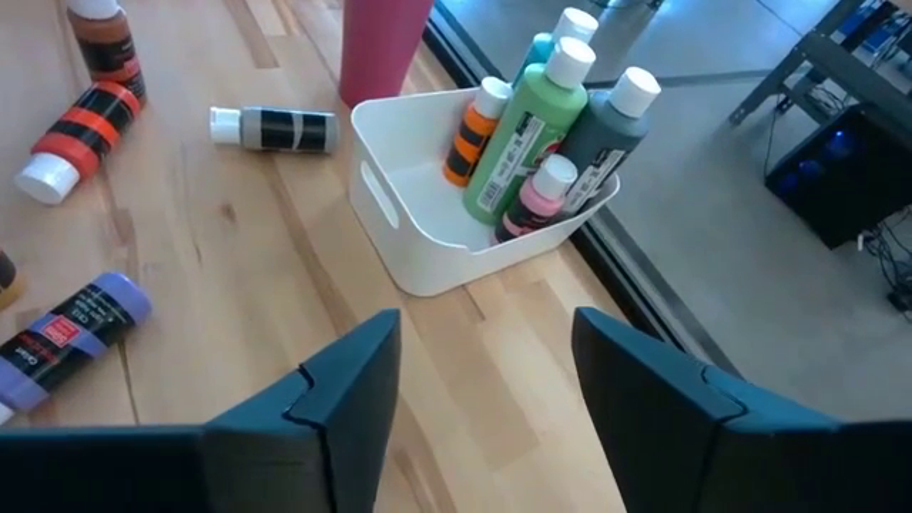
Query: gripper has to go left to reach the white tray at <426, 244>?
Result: Yes.
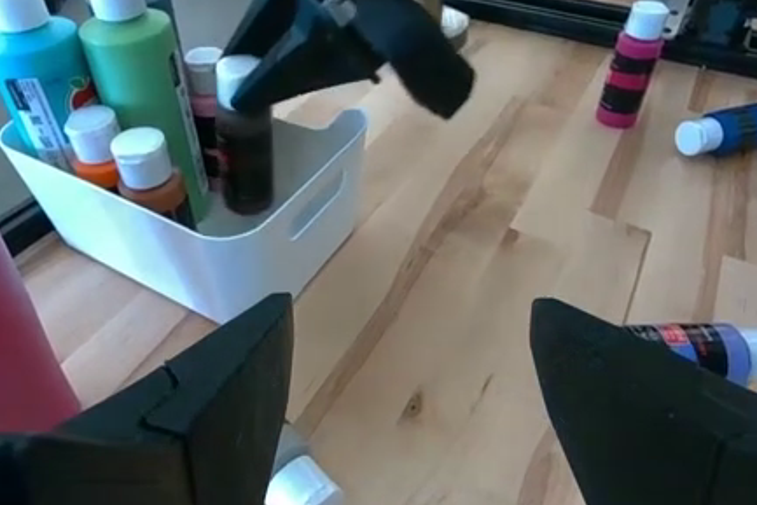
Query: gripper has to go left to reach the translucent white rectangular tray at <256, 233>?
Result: Yes.
